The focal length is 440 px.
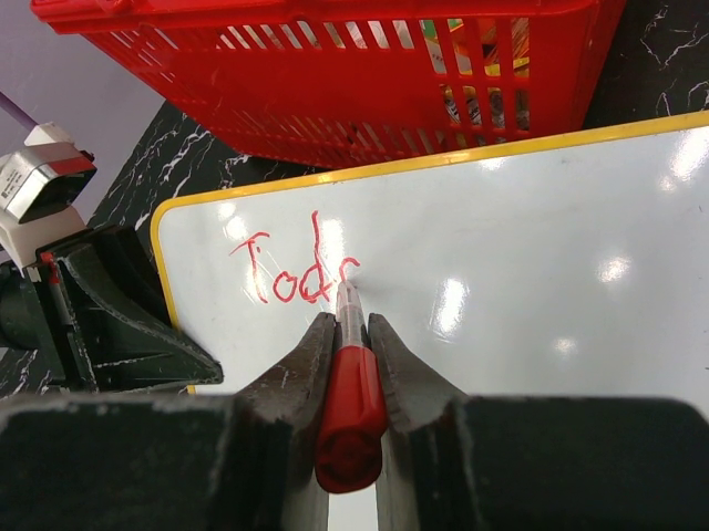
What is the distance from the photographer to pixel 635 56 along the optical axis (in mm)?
378

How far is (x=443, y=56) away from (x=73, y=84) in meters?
0.60

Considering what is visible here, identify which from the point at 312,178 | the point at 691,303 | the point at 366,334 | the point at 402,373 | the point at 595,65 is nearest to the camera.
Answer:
the point at 402,373

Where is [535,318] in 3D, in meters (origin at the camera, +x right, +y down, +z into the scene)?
(0.084, 0.023, 0.205)

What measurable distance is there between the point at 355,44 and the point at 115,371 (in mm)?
264

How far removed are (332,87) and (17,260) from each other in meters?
0.23

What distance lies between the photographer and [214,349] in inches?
11.54

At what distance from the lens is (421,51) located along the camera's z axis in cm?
23.4

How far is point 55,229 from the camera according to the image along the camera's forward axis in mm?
284

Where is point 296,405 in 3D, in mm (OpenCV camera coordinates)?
(-11, 23, 75)

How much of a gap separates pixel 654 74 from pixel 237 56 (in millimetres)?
344

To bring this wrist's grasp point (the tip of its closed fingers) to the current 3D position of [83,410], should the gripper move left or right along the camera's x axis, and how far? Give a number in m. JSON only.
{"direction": "left", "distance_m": 0.020}

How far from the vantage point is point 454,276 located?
21.6 cm

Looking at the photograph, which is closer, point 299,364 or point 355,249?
point 299,364

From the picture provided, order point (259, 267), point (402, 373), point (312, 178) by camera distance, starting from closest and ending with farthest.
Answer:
point (402, 373) → point (312, 178) → point (259, 267)

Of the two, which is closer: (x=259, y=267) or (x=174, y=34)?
(x=259, y=267)

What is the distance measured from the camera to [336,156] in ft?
1.42

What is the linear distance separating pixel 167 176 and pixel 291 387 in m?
0.60

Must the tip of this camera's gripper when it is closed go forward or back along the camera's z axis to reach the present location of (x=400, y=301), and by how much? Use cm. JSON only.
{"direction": "forward", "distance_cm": 8.2}

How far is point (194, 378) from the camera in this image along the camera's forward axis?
0.965ft

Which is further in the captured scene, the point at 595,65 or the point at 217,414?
the point at 595,65

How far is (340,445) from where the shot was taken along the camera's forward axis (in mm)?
72

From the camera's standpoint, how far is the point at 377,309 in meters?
0.24

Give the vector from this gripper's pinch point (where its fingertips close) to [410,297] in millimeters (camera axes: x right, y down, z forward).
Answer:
(29, -5, 80)

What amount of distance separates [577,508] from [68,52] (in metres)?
0.77

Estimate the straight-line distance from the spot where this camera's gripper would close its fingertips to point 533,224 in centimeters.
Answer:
10.0

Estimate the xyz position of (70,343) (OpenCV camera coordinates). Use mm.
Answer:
(-189, 48, 282)
